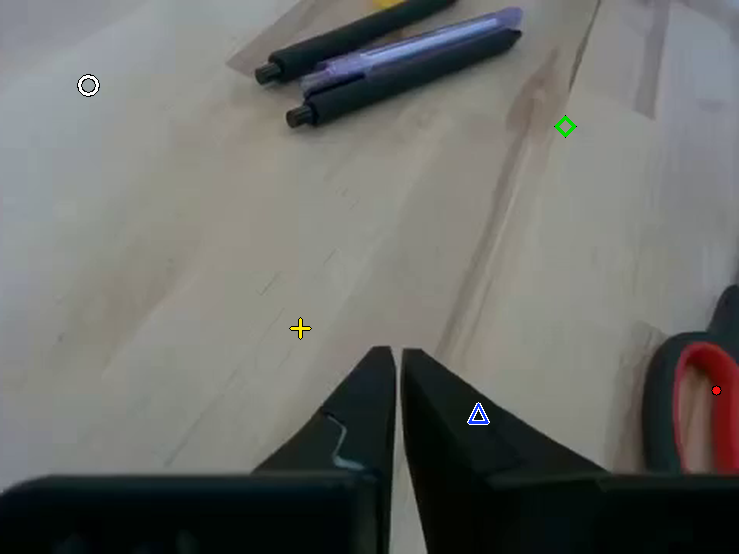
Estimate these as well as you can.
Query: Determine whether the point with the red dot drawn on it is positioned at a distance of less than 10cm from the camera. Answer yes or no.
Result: No
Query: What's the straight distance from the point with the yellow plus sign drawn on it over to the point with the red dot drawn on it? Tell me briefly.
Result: Around 13.7cm, point to point.
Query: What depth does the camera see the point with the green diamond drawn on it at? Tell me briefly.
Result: The depth is 22.9cm.
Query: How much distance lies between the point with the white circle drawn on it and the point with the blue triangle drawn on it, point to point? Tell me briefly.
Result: It comes to 17.3cm.
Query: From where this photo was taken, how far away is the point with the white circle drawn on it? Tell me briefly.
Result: The camera is 17.1cm from the point with the white circle drawn on it.
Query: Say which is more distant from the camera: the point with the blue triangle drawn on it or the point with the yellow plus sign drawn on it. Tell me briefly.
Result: The point with the yellow plus sign drawn on it, it's more distant.
